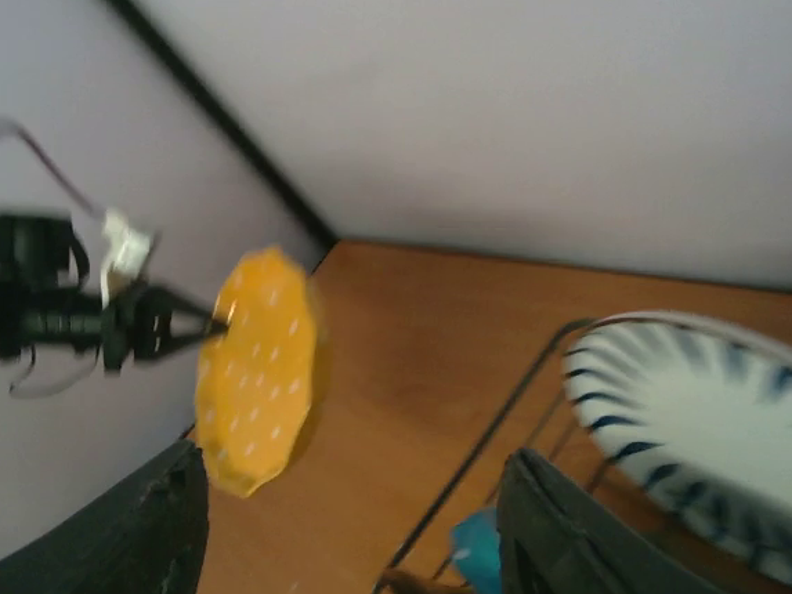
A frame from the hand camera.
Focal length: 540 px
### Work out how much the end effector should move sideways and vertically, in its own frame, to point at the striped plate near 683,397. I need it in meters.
The gripper should go 0.19 m right and 0.13 m down.

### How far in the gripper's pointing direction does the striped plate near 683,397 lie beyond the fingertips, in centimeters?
Roughly 18 cm.

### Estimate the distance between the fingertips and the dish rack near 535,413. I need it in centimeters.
roughly 45 cm

